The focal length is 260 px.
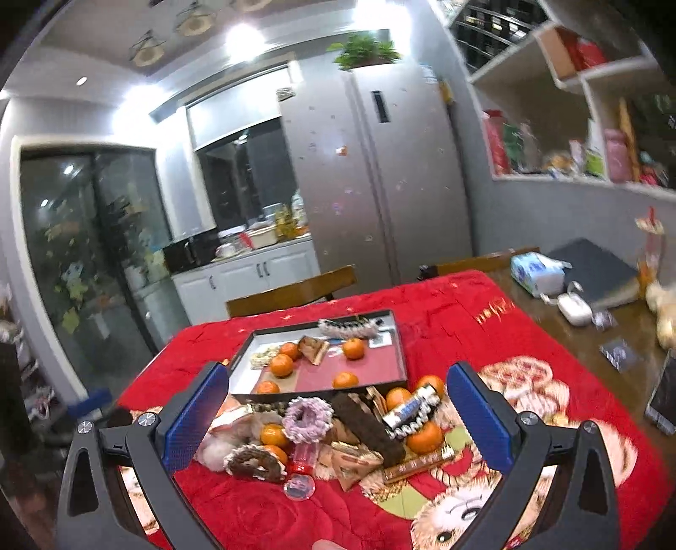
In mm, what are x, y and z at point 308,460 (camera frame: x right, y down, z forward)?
(-34, 205, 258)

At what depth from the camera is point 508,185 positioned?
0.901m

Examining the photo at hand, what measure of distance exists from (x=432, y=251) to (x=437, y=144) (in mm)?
605

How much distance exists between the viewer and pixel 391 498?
0.199 m

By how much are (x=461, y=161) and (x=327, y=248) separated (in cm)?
94.6

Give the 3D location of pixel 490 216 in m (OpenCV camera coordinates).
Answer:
(0.788, -0.361, 1.133)

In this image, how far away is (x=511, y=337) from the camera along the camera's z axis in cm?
37.1

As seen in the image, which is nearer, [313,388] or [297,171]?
[313,388]

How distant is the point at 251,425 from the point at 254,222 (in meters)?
2.127

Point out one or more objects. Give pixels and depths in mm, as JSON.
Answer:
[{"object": "black tray", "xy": [373, 362], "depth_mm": 423}]

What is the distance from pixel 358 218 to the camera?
1.354 meters

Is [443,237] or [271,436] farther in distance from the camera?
[443,237]

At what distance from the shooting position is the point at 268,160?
2.028m

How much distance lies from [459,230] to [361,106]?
0.867 meters

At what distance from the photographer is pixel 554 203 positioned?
636 mm

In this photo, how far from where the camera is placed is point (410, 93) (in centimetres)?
107.9

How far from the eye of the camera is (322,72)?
165.0 centimetres

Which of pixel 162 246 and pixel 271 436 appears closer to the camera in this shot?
pixel 271 436
